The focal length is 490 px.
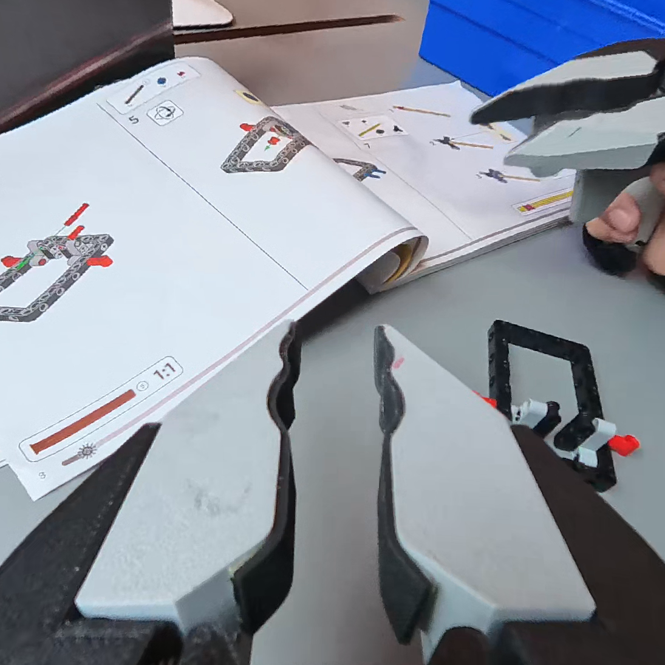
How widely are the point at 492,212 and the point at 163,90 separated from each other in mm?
223

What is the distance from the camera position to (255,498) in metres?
0.08

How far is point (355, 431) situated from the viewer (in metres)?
0.21

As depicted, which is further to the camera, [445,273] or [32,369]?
[445,273]

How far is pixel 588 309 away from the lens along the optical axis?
305 millimetres

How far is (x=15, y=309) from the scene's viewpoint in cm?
21.4

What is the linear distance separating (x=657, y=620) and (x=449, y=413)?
46 millimetres

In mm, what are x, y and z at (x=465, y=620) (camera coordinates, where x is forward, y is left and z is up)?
(61, -18, -39)

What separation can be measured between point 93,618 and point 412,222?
293 mm

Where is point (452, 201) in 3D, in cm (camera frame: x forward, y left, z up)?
(34.9, -8.5, 8.8)

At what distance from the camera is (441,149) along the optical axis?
0.41m

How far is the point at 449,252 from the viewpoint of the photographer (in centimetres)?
30.6

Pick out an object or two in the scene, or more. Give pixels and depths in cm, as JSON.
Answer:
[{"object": "grey table", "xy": [437, 301], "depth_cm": 28.1}, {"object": "blue bin", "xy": [545, 0], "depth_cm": 44.6}]

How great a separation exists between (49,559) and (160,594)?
0.02m

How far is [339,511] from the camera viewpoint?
182 mm

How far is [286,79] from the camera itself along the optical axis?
44.3cm
